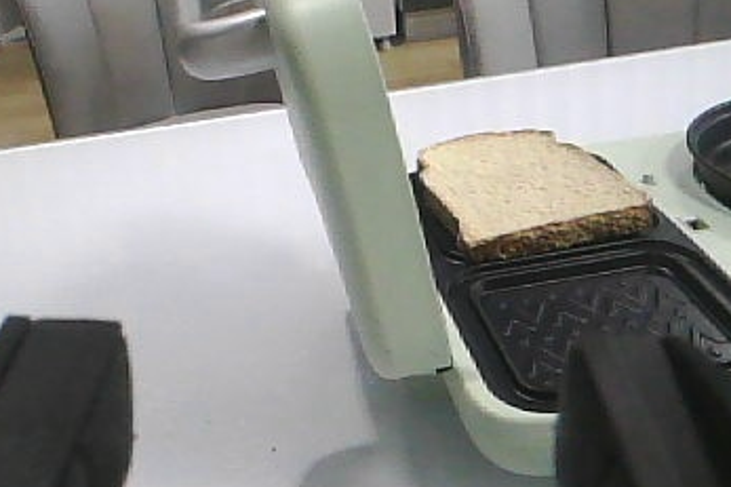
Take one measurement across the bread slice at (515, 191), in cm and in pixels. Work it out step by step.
Physical size ≈ 10.6 cm
Endpoints: (433, 207), (616, 173)
Size in pixels = sqrt((616 - 433)^2 + (207 - 173)^2) = 186 px
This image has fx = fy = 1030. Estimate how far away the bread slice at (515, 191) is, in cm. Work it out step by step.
Distance from the camera = focal length * physical size / size in pixels = 1030 * 10.6 / 186 = 58.7 cm
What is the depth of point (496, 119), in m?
0.875
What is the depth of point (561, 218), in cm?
54.9
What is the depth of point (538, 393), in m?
0.440
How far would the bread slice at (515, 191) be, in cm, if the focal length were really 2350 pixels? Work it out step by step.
Distance from the camera = focal length * physical size / size in pixels = 2350 * 10.6 / 186 = 133.9 cm
